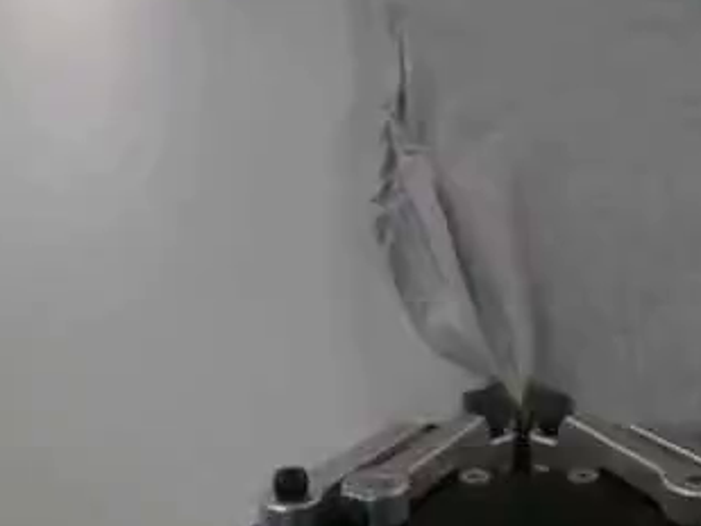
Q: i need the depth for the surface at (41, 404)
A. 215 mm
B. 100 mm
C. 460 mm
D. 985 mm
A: A
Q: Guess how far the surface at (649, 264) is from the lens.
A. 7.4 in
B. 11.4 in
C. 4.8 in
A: B
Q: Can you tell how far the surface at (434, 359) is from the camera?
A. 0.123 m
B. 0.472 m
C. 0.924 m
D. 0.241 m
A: D
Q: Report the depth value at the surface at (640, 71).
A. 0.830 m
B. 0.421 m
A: B
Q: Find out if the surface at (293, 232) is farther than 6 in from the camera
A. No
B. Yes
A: B
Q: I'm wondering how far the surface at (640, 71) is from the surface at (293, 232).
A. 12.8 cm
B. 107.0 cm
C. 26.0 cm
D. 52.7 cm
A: C
